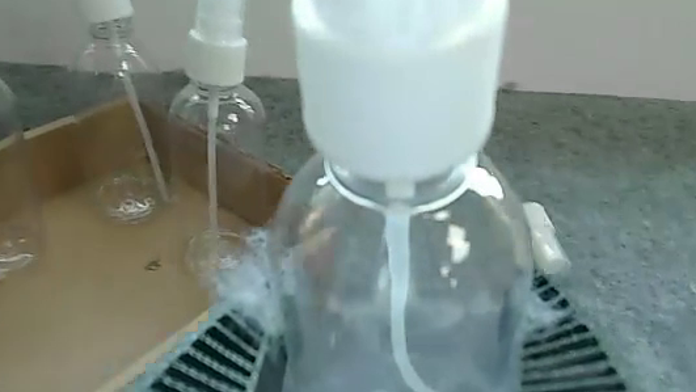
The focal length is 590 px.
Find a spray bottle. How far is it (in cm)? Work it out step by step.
Pixel: (215, 109)
Edges: (171, 122), (264, 122)
Span in pixels = 264 − 171 = 93 px
Physical span ≈ 3.7 cm
Depth = focal length × physical span ÷ span in pixels = 590 × 3.7 ÷ 93 = 23.5 cm
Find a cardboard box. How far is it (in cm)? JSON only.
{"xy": [49, 341], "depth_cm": 25.0}
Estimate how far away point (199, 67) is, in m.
0.22
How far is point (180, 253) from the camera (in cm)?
29.7
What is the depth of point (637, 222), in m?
0.36
